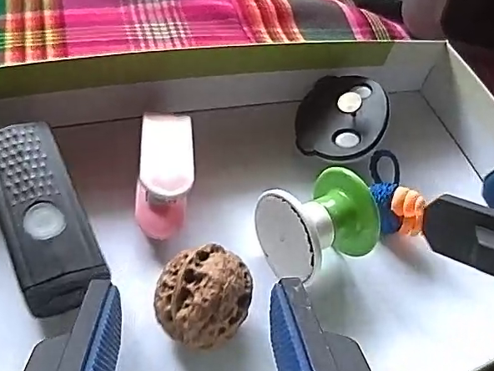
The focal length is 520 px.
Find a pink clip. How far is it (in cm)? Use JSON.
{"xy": [165, 185], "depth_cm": 16.4}
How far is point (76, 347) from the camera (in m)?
0.092
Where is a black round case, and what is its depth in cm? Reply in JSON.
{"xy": [343, 119], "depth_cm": 20.9}
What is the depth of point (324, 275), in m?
0.179
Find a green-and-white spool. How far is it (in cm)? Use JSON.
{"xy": [319, 221], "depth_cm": 16.2}
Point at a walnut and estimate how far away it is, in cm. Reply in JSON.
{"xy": [204, 295], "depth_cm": 13.9}
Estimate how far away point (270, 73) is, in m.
0.217
